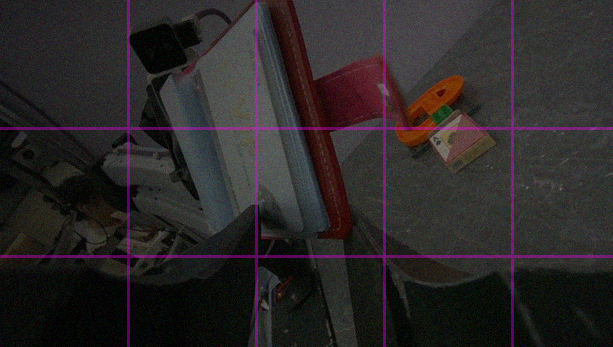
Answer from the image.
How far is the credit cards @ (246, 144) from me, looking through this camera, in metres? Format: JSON {"estimate_m": 0.144}
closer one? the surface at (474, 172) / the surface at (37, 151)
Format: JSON {"estimate": "surface at (474, 172)"}
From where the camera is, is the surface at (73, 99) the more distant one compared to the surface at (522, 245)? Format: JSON {"estimate": true}
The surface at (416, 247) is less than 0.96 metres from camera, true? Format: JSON {"estimate": true}
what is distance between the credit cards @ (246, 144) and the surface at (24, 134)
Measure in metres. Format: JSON {"estimate_m": 0.866}
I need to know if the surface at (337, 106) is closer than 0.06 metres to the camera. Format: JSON {"estimate": false}
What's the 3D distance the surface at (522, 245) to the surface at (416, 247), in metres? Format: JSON {"estimate_m": 0.125}
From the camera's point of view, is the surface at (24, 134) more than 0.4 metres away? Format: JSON {"estimate": true}
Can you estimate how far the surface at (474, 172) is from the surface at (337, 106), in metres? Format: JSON {"estimate_m": 0.350}
